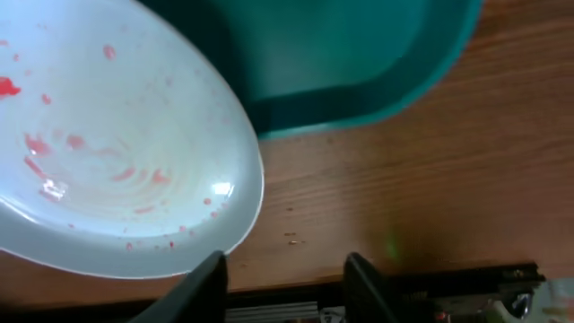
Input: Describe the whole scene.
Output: A pale, glossy plate with red smears and spots lies on a brown wooden surface, next to a teal container. Two dark gripper fingers reach in from the bottom edge, where a dark strip and some cluttered items can be seen.
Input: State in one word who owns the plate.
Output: Unknown
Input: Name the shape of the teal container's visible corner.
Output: Rounded
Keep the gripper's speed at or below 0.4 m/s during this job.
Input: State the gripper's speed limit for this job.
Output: 0.4 m/s
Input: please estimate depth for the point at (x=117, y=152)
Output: 0.161 metres
